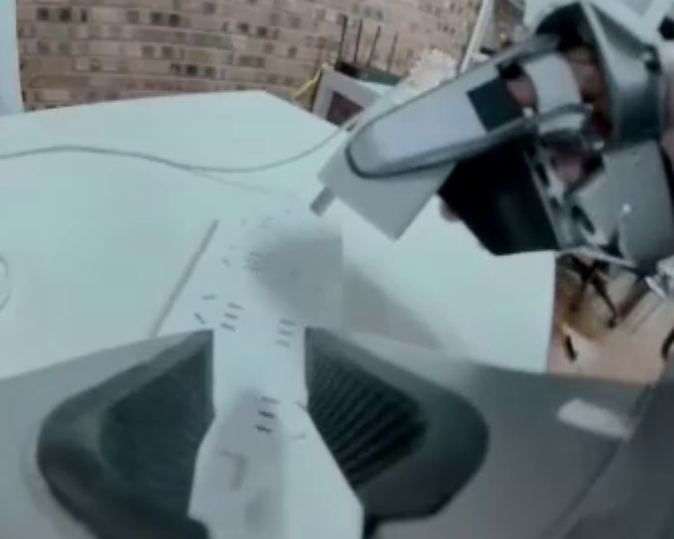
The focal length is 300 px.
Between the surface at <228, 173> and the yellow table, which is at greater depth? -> not found
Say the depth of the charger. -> 146 mm
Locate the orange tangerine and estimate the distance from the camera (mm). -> orange tangerine not found
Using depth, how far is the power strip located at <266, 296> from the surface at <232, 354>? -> 44 mm
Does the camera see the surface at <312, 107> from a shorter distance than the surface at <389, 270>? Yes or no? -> no
